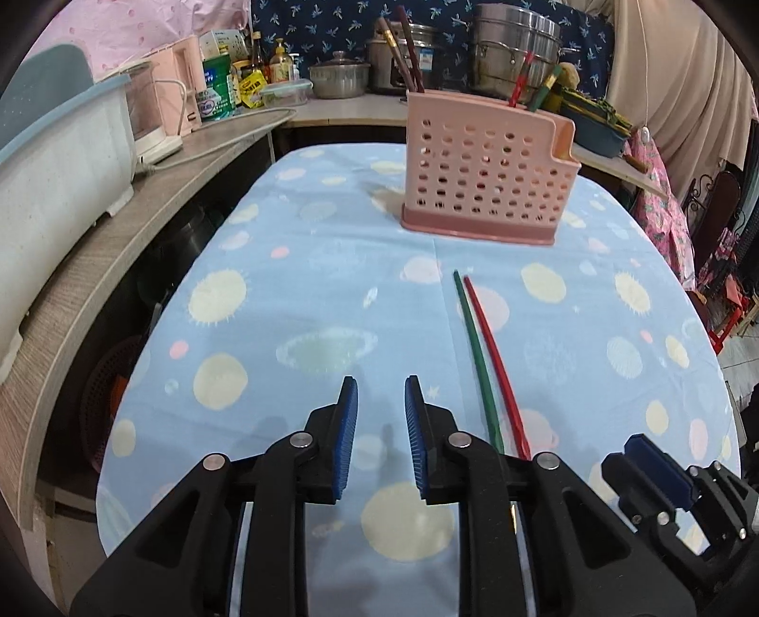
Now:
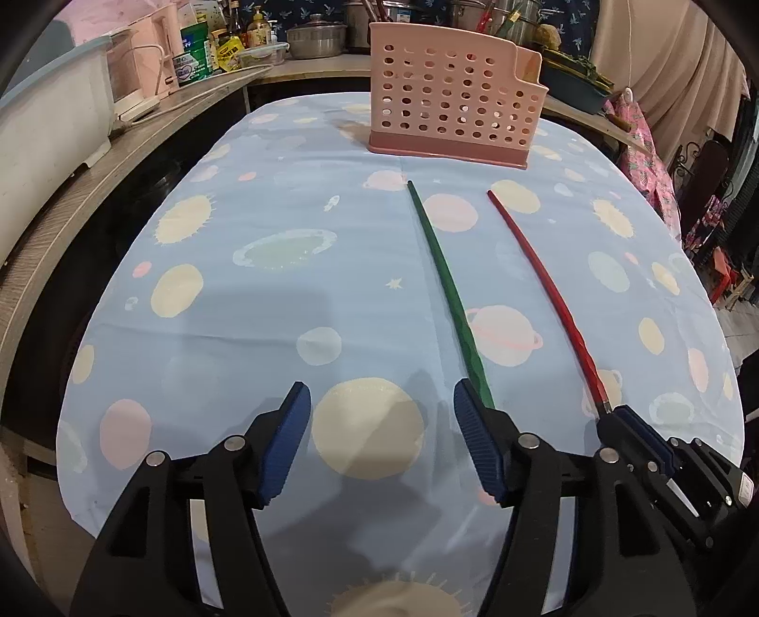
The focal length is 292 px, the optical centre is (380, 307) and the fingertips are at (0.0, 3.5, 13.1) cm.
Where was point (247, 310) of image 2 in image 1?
[296, 414]
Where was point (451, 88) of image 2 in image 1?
[488, 169]
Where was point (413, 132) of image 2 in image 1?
[447, 211]
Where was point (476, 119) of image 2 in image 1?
[510, 199]
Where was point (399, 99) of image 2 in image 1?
[435, 178]
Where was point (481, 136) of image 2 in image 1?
[513, 216]
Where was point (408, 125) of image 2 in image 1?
[442, 204]
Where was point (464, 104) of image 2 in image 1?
[499, 185]
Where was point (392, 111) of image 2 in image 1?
[427, 190]
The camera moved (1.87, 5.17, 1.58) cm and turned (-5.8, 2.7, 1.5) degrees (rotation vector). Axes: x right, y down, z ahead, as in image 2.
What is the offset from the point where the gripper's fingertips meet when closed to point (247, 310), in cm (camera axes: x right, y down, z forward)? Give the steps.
Same point in image 1: (296, 414)
Lens distortion: too large to triangulate
Estimated depth ≈ 16.6 cm
Right of the camera ≈ -8.1 cm
Down from the camera ≈ 0.2 cm
Offset = (right, down, depth) − fingertips = (-8.1, 0.2, 16.6) − (0.0, 3.5, 13.1) = (-8.1, -3.3, 3.5) cm
Would closing now pinch that exact spot? no
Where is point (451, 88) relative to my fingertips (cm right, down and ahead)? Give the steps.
Same point in image 1: (488, 169)
Lens distortion: too large to triangulate
Estimated depth ≈ 21.5 cm
Right of the camera ≈ 6.8 cm
Down from the camera ≈ -20.9 cm
Offset = (right, down, depth) − fingertips = (6.8, -20.9, 21.5) − (0.0, 3.5, 13.1) = (6.8, -24.4, 8.4) cm
Would closing now pinch that exact spot? no
